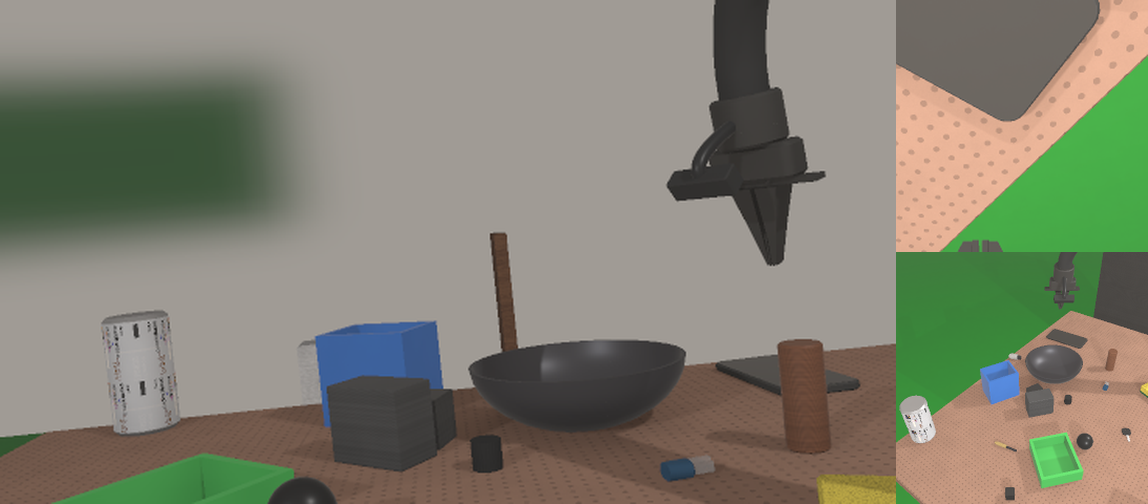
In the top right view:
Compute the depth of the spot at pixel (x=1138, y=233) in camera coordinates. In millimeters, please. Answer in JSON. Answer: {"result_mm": 1599}
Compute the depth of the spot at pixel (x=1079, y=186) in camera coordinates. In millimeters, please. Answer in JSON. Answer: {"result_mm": 1437}
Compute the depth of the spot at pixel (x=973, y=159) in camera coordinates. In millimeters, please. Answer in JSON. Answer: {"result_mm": 233}
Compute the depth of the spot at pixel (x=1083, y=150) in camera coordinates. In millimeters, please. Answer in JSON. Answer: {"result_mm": 1350}
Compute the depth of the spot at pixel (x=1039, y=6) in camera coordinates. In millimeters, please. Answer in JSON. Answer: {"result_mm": 182}
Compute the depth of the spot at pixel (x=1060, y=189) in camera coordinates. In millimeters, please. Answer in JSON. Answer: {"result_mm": 1437}
